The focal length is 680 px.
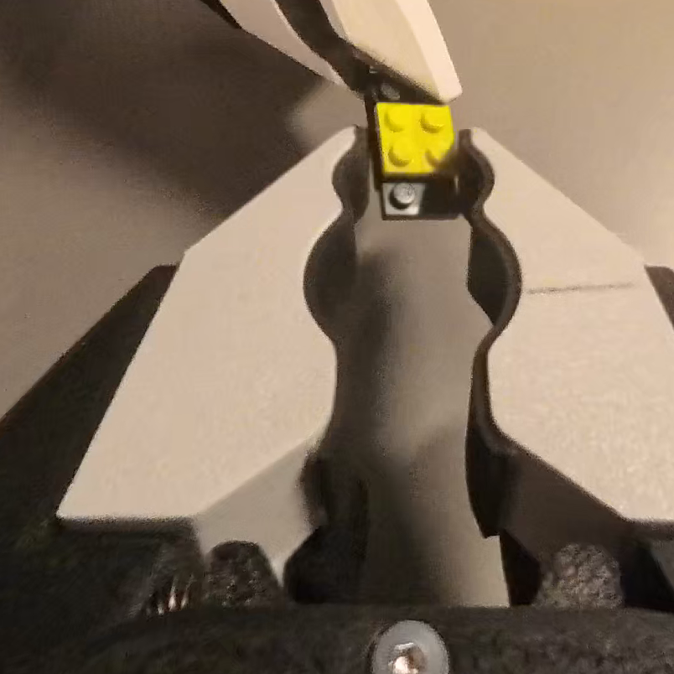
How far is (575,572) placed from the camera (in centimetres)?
6.2

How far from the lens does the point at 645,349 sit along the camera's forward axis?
8.0cm

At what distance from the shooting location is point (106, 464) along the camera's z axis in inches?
3.01

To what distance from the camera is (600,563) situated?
0.206 feet

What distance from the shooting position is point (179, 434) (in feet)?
0.257

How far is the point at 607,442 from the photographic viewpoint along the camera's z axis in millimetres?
72

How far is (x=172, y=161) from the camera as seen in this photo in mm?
190

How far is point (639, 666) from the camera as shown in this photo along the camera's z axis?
0.054 meters
